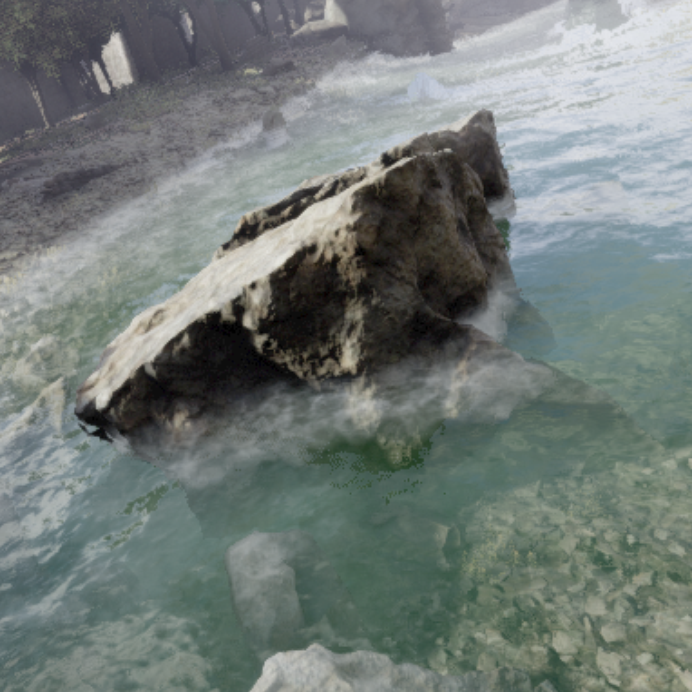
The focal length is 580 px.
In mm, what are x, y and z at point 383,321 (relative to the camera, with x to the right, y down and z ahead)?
(226, -147, 4137)

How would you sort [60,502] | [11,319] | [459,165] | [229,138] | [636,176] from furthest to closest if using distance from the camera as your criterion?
[229,138] > [636,176] > [11,319] > [60,502] > [459,165]

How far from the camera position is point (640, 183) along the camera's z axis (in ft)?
32.8

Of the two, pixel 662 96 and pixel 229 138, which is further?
pixel 229 138

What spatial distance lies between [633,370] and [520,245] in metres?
2.72

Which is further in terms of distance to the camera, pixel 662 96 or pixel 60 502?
pixel 662 96

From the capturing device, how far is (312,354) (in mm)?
4256

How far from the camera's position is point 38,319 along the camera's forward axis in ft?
26.8

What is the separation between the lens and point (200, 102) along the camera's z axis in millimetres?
20213

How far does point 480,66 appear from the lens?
2193cm

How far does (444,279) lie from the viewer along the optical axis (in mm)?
4501

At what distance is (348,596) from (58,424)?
3890 mm

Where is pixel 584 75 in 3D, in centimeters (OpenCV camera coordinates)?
(614, -709, 1773)

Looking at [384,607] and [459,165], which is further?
[459,165]

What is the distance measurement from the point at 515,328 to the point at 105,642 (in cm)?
464

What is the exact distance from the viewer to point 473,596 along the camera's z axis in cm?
411

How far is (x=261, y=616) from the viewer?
357 cm

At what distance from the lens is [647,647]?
11.7ft

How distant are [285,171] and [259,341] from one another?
10.1m

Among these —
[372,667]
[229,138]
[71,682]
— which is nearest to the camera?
[372,667]

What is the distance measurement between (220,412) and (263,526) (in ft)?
4.43

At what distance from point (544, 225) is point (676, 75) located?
10.4 meters

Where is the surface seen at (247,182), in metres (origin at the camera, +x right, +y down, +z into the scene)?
(-2.22, -3.50, 12.85)
